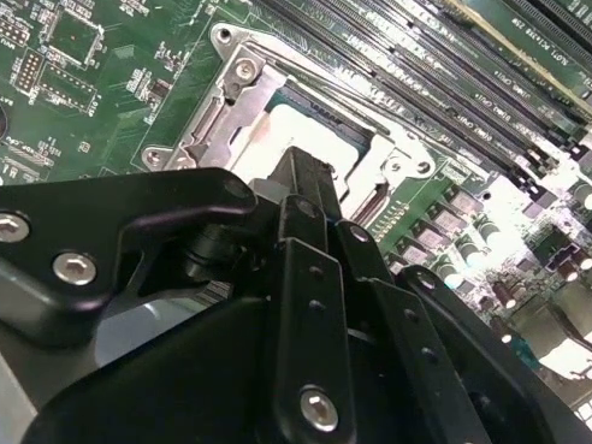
i need the depth for the surface at [265, 153]
=> 18.4 centimeters.
Would you say the surface at [491, 223] or the surface at [314, 15] is farther from the camera?
=> The surface at [491, 223].
I need to know which of the surface at [297, 321] and the surface at [228, 3] is farther from the camera.
=> The surface at [228, 3].
how far is it the surface at [491, 223] to the surface at [249, 5]
=> 13.7 centimeters.
How far is it from the surface at [297, 321] over to the surface at [314, 15]?
=> 12.4 centimeters.
i need the depth for the surface at [249, 5]
=> 16.3 centimeters.
What is the Euclidean distance between the surface at [228, 3] and the surface at [265, 153]?
=> 5.6 centimeters.
